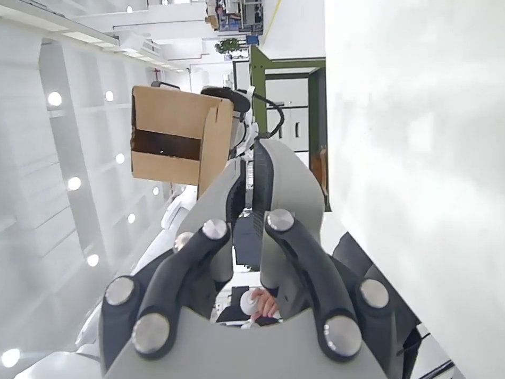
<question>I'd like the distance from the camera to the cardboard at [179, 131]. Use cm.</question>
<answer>22.1 cm</answer>
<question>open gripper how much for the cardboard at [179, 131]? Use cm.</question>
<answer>8.7 cm</answer>
